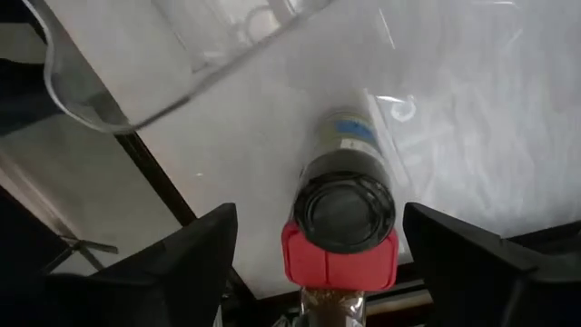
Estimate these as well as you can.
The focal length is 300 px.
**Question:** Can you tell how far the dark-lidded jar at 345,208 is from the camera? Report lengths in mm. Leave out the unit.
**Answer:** 127

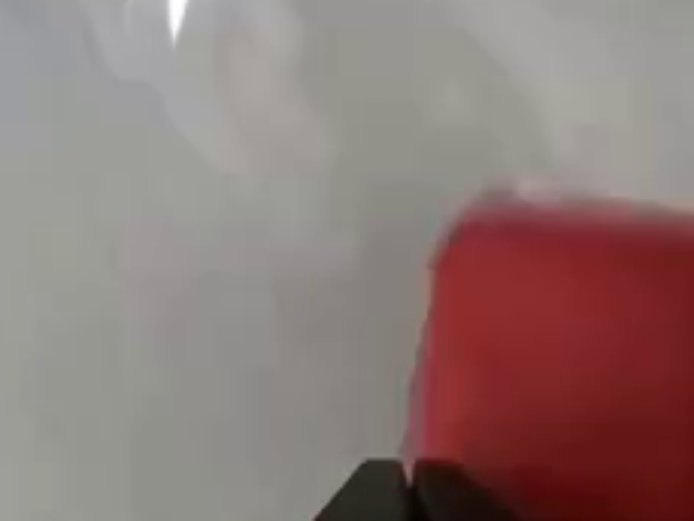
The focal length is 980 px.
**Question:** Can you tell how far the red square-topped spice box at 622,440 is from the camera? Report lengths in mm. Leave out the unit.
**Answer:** 96

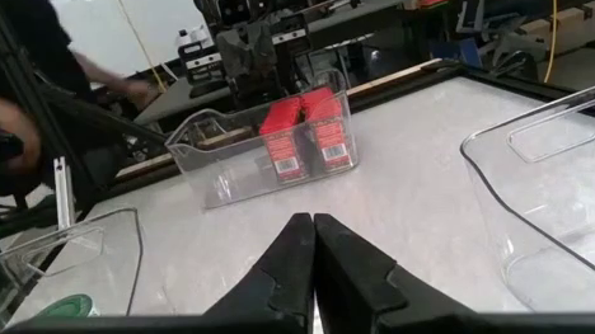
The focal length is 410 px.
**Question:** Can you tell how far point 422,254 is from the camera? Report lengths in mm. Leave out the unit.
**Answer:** 361

